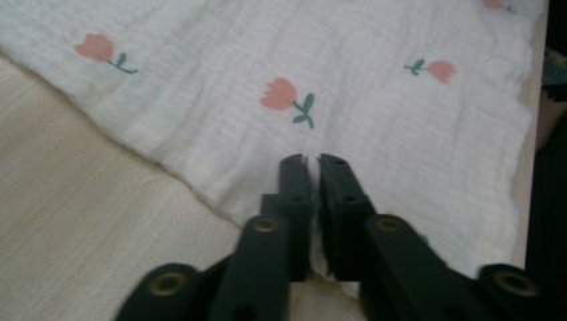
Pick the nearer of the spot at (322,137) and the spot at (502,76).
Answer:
The spot at (322,137), I think.
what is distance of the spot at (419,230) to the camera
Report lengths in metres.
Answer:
It's 0.097 m away.
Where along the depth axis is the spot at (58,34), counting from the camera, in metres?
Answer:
Approximately 0.124 m.
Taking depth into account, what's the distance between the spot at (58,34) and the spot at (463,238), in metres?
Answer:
My estimate is 0.180 m.
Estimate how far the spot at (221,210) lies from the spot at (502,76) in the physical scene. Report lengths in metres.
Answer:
About 0.174 m, straight-line.
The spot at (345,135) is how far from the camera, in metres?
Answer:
The spot at (345,135) sits about 0.113 m away.
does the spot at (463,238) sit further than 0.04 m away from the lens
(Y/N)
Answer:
Y
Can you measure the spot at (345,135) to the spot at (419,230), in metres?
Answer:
Somewhere around 0.043 m.
